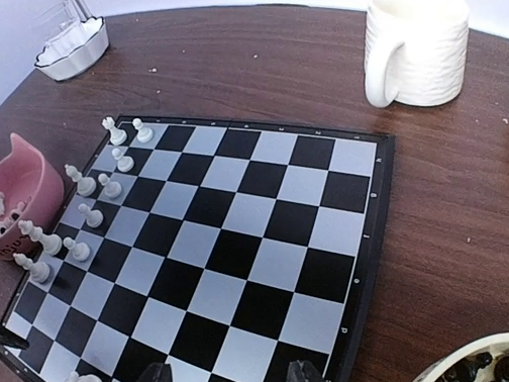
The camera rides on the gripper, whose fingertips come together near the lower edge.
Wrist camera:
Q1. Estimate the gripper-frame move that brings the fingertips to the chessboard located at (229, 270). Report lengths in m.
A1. Shift 0.001 m right, 0.047 m down and 0.123 m forward.

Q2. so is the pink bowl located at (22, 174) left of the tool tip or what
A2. yes

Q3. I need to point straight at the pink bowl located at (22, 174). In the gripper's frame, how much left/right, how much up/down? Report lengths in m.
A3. The alignment correction needed for the pink bowl located at (22, 174) in the gripper's frame is 0.251 m left and 0.038 m down.

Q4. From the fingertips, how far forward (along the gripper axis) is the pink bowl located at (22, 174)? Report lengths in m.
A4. Still 0.289 m.

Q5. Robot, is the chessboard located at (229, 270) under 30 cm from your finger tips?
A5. yes

